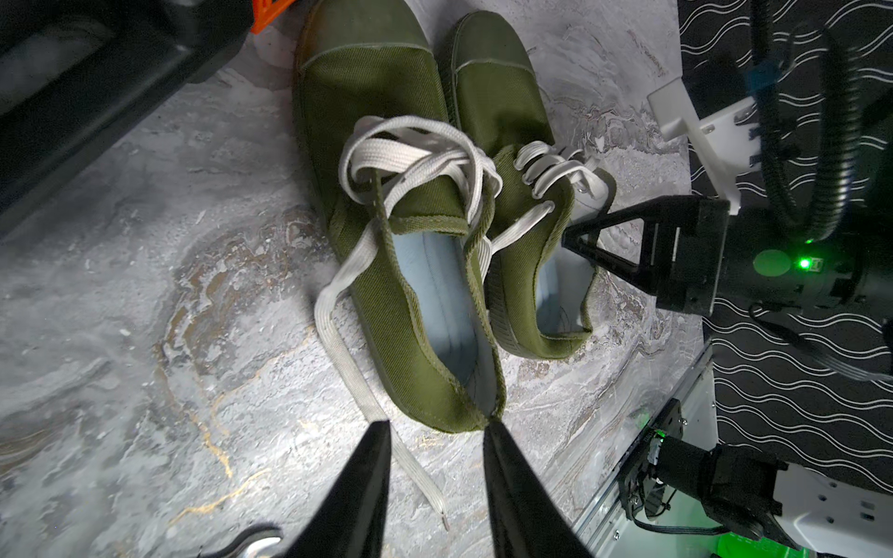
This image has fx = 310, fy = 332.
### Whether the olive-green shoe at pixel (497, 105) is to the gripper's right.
yes

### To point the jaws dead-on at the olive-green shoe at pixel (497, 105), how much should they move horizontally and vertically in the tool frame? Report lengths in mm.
Move 42mm right and 82mm up.

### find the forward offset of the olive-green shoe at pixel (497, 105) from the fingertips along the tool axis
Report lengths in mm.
188mm in the pointing direction.

